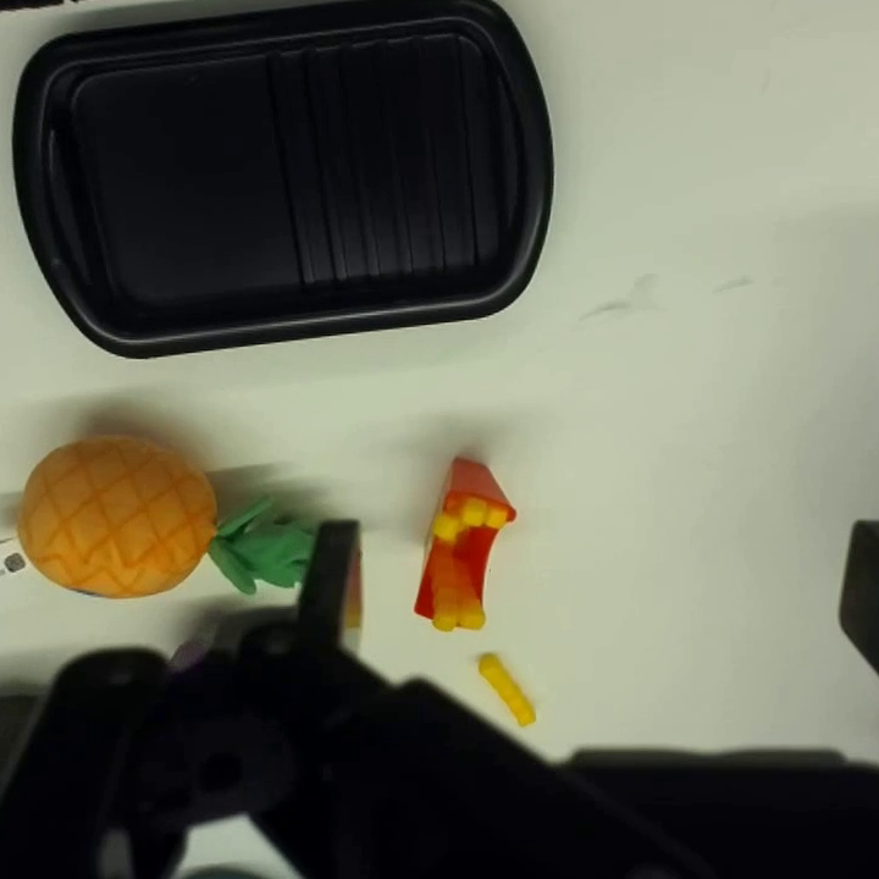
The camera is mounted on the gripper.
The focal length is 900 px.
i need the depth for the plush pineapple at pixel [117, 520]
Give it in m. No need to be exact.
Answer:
0.44 metres
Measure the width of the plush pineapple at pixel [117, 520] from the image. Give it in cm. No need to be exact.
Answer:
9 centimetres
